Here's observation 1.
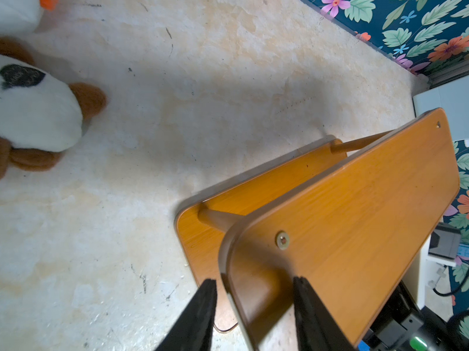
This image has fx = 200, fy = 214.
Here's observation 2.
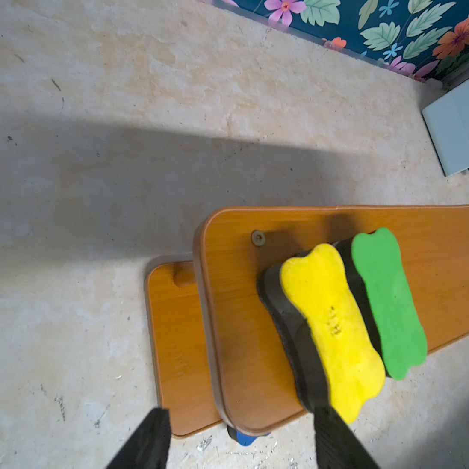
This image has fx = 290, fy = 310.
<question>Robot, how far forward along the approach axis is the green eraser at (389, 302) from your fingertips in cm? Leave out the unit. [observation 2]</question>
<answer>6.3</answer>
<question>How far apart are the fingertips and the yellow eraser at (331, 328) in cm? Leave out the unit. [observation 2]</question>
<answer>5.4</answer>
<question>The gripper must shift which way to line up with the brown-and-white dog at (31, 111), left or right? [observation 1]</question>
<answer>left</answer>
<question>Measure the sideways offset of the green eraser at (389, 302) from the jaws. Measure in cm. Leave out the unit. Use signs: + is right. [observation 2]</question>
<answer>7.5</answer>
